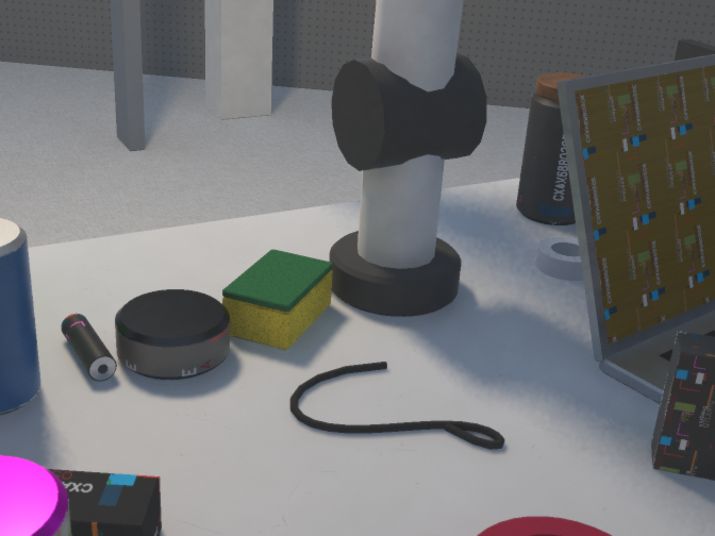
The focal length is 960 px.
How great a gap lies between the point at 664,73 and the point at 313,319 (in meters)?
0.345

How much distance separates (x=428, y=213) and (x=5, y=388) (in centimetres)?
35.7

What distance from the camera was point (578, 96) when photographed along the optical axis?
71.3cm

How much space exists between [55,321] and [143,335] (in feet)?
0.389

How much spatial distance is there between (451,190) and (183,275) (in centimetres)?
36.1

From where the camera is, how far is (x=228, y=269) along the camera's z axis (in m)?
0.866

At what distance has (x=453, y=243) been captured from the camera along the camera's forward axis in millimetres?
950

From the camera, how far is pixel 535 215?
1.003m

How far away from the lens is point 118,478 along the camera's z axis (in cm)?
53.2

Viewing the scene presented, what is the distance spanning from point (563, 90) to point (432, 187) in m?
0.136

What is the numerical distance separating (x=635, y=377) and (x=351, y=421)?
21.9cm

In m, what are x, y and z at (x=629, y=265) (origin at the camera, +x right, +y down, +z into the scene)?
(0.212, -0.002, 0.754)

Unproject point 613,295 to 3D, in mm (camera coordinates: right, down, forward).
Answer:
(197, 21, 743)

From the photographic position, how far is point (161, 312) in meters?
0.714

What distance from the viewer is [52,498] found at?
406 millimetres

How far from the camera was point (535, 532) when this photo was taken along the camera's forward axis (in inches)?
21.09

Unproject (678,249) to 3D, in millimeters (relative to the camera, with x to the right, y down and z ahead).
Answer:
(262, -15, 791)

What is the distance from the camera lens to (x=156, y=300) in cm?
73.0
